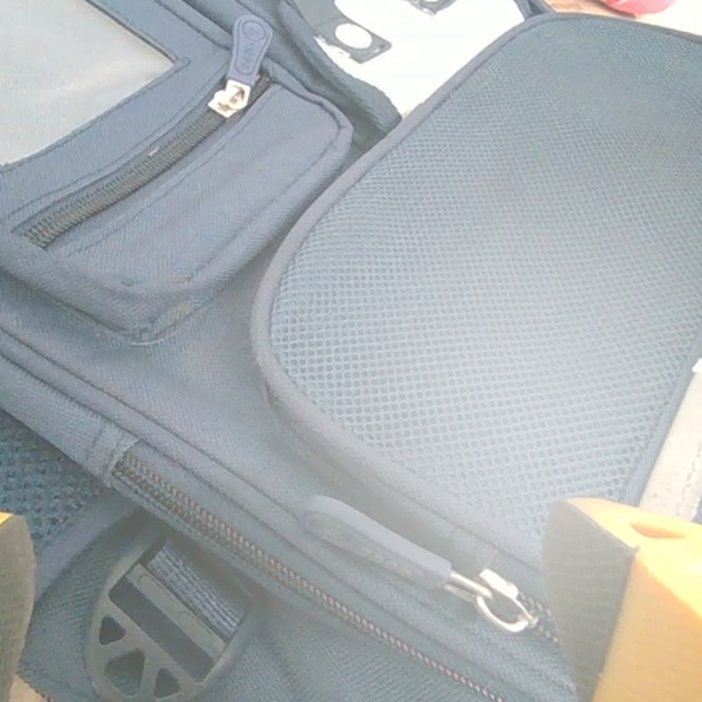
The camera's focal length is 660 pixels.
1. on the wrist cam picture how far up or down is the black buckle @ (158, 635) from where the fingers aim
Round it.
down 4 centimetres
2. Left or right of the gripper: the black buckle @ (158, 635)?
left
